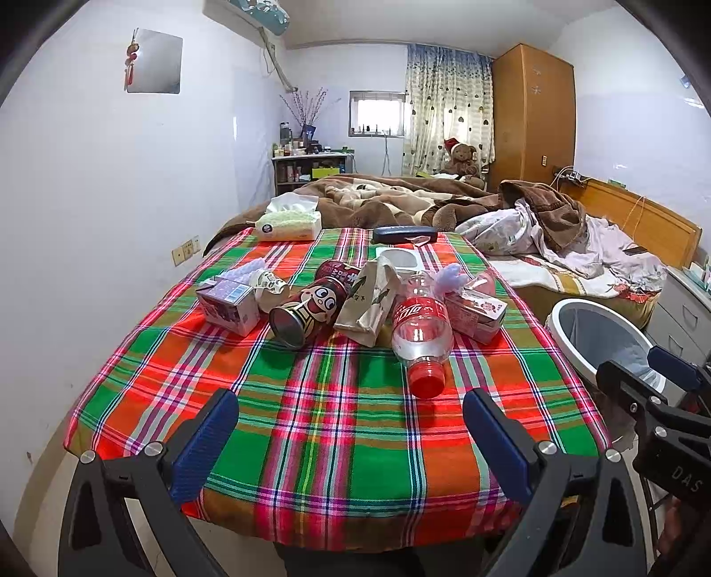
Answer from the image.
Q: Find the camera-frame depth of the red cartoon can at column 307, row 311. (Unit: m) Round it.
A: 0.27 metres.
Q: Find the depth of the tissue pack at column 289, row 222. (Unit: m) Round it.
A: 0.56 metres.
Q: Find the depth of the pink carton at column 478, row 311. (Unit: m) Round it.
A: 0.28 metres.
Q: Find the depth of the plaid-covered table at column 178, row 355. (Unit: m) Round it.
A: 0.27 metres.
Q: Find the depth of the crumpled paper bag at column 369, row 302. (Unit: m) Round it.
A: 0.28 metres.
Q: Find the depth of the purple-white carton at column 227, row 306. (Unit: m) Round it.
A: 0.28 metres.
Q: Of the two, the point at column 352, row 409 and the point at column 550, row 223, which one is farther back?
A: The point at column 550, row 223.
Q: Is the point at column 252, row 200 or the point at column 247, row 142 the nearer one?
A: The point at column 247, row 142.
